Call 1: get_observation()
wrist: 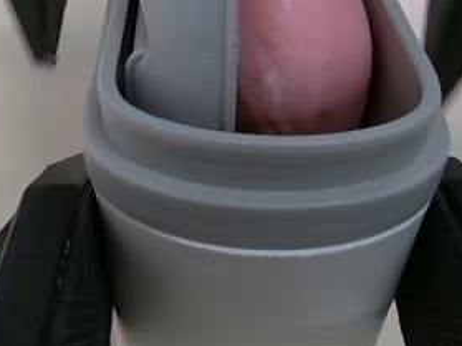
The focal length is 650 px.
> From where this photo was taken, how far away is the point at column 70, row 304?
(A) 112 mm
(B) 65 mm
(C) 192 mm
(B) 65 mm
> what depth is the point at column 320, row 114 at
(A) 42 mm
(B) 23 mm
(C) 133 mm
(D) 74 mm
(D) 74 mm
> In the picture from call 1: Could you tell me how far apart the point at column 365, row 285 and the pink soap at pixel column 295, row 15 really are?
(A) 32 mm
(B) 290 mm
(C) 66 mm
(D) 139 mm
(A) 32 mm
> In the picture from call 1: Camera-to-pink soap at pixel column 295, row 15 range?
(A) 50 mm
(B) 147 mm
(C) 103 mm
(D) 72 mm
(D) 72 mm
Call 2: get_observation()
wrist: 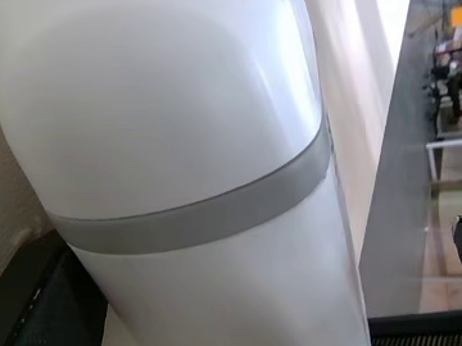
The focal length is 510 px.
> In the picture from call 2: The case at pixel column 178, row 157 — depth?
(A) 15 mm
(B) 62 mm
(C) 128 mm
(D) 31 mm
(B) 62 mm
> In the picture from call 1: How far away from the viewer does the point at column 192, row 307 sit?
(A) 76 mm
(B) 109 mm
(A) 76 mm
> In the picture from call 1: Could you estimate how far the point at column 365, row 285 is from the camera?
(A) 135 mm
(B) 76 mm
(B) 76 mm
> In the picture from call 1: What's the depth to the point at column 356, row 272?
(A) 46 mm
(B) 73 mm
(B) 73 mm
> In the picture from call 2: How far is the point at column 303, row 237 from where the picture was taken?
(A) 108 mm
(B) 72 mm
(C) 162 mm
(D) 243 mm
(B) 72 mm
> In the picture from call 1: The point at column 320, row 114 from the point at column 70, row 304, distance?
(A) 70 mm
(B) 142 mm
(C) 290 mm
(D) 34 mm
(D) 34 mm
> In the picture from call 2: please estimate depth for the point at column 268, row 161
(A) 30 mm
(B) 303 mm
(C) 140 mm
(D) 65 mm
(D) 65 mm
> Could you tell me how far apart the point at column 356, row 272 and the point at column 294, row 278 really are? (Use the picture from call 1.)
8 mm.
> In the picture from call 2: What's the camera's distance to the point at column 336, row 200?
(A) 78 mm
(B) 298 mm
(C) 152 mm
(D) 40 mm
(A) 78 mm
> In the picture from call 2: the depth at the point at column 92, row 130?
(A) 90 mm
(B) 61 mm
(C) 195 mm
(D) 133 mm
(B) 61 mm
